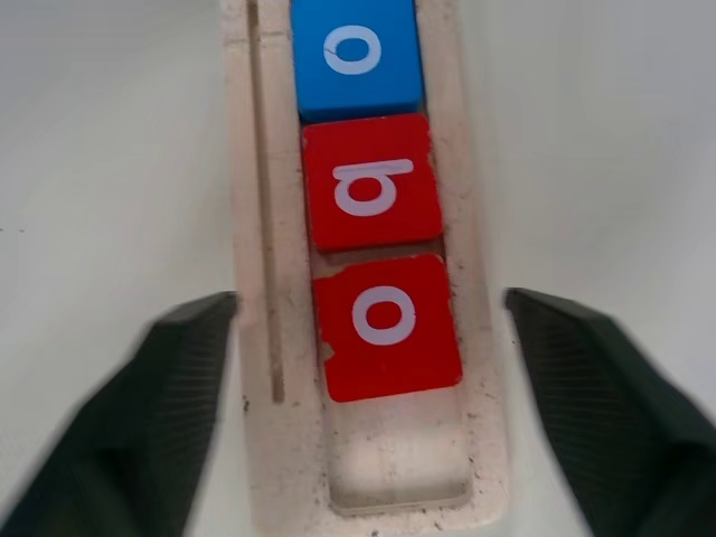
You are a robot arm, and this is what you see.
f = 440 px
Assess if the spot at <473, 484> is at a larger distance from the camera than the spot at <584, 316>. Yes
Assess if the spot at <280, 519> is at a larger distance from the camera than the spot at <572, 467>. Yes
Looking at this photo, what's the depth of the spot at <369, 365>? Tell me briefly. The camera is 10.1 centimeters from the spot at <369, 365>.
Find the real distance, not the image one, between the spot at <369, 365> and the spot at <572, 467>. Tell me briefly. Straight line: 4.4 centimeters.
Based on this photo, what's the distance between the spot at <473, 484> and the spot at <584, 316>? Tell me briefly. approx 5.3 centimeters
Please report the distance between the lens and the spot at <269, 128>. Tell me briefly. Depth: 11.6 centimeters.
